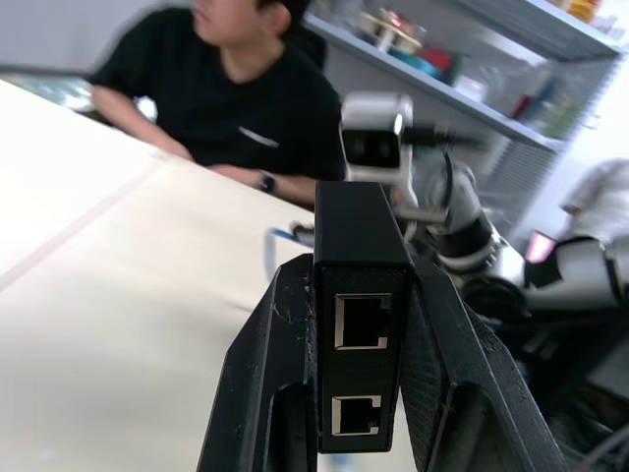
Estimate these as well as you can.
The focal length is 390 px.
distance from camera to pixel (314, 46)?
Answer:
Approx. 102.0 centimetres
Check whether pixel (390, 381) lies at a greater depth than pixel (214, 119).
Answer:
No
Looking at this photo, is pixel (152, 186) farther from the camera than pixel (341, 230)?
Answer:
Yes
what is distance of pixel (322, 330) to the camera
Answer:
Approx. 8.0 centimetres
depth of pixel (342, 441)
Answer:
Approx. 9.1 centimetres
